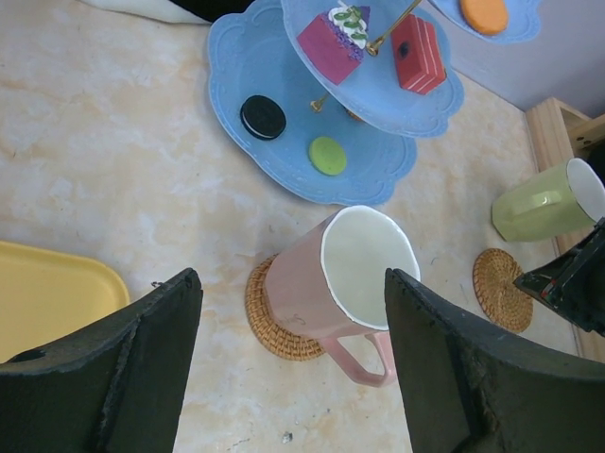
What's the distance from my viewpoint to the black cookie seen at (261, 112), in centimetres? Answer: 40.4cm.
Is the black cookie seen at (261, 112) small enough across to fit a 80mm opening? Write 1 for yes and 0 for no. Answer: 1
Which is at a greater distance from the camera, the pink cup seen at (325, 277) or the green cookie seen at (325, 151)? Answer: The green cookie.
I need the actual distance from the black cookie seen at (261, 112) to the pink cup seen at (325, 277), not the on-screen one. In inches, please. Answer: 8.7in.
